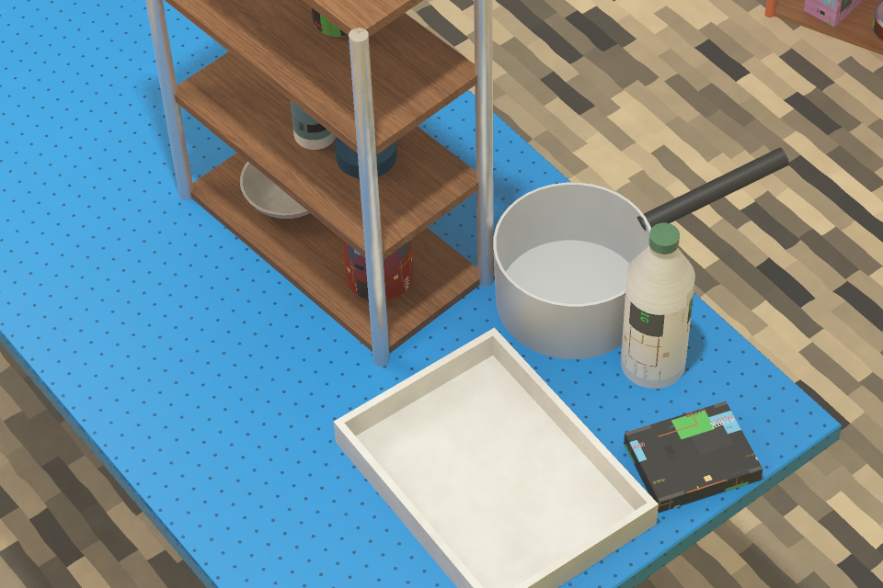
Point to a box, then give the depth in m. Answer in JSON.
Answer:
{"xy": [693, 457], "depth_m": 2.283}

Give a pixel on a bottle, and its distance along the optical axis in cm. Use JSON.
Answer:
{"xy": [658, 311], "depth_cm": 226.0}

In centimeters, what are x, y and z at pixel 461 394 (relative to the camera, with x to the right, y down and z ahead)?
(2.1, 10.6, 236.0)

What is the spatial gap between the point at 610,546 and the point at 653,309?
24.2cm

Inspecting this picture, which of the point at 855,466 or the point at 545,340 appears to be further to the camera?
the point at 855,466

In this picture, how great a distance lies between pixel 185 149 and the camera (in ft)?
8.132

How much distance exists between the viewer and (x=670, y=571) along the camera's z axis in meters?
3.019

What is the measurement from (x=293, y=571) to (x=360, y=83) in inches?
20.07

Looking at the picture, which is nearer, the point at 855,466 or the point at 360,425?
the point at 360,425

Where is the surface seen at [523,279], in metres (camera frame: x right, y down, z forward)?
(0.090, -0.016, 2.453)

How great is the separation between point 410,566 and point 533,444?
19.1 centimetres

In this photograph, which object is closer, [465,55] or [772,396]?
[772,396]

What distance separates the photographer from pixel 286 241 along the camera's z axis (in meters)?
2.484

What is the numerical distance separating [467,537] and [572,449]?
0.152m

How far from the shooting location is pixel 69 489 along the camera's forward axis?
10.239ft

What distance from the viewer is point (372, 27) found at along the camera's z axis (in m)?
2.020

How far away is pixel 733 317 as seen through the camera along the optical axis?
10.772 ft

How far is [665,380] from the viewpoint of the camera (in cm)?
235.5

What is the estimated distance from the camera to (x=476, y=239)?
2495 mm
